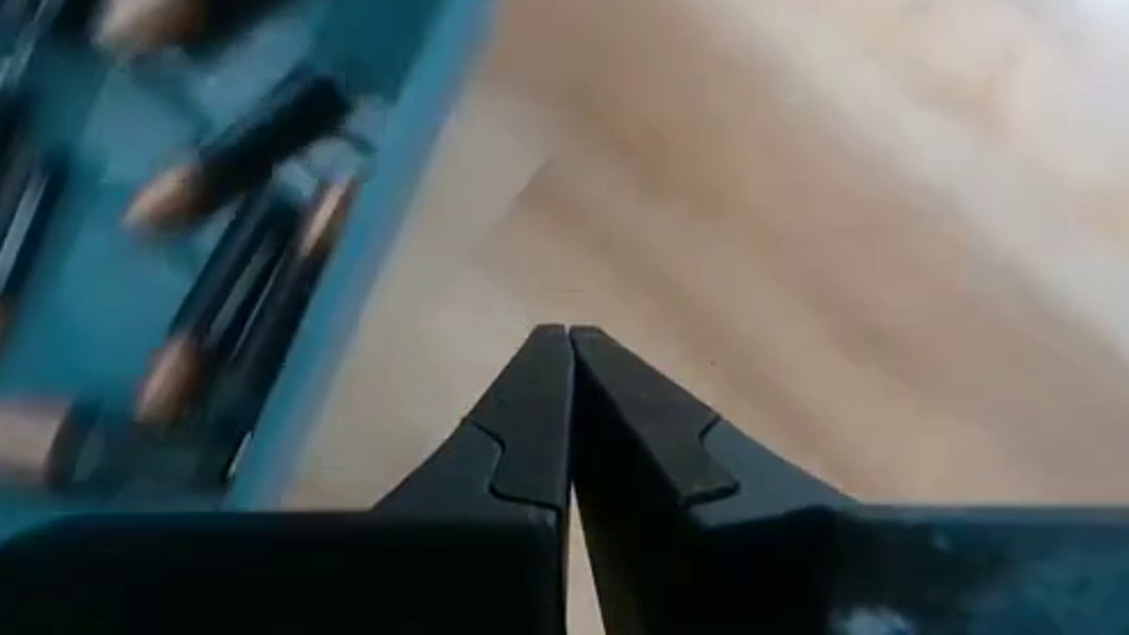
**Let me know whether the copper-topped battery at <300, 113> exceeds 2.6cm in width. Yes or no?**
no

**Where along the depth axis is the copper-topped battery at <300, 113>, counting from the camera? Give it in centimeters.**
14.1cm

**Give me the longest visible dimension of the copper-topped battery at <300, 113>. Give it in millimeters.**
46mm

